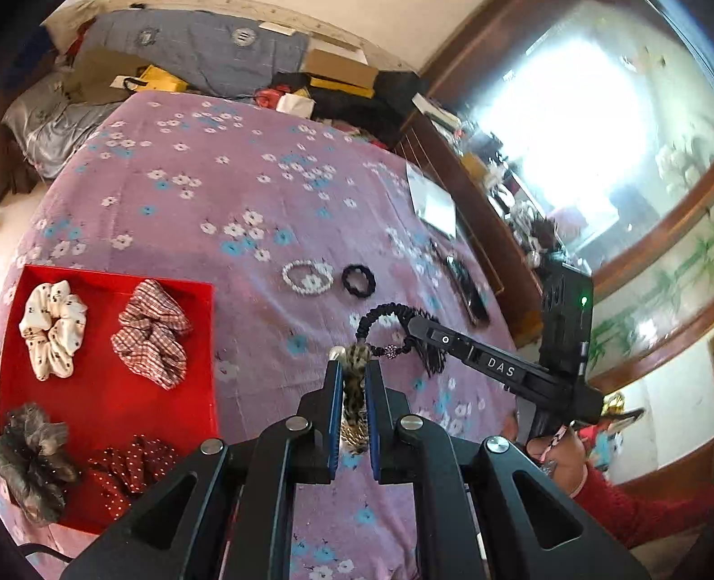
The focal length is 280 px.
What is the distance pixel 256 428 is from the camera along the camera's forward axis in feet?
0.751

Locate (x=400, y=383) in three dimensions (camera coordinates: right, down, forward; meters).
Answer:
(0.057, 0.122, 0.347)

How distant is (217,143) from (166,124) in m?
0.125

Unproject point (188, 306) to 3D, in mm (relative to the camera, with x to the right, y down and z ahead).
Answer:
(-172, 16, 246)

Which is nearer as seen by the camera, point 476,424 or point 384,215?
point 476,424

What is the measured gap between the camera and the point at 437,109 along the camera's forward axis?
1.073 m

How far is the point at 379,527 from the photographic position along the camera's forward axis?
221mm

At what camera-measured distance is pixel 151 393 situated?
7.30 inches

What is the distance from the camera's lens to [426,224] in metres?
0.615

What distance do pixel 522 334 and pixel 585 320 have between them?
0.637m

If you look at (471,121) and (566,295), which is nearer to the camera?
(566,295)

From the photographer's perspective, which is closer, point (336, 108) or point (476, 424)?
point (476, 424)

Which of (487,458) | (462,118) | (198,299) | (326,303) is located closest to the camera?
(487,458)

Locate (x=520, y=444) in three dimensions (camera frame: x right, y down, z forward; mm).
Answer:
(134, 125, 171)

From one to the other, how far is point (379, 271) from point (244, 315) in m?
0.229

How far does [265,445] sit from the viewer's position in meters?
0.062

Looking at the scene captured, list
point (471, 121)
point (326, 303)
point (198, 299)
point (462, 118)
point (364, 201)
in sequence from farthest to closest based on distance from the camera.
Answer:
point (462, 118) > point (471, 121) > point (364, 201) > point (326, 303) > point (198, 299)

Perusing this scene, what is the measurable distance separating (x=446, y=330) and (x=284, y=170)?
0.396m

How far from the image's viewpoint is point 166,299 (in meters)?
0.214

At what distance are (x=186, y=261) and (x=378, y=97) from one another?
4.500 ft

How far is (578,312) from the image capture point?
154 millimetres

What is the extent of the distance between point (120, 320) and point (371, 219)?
0.435m

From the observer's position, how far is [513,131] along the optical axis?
92.9cm
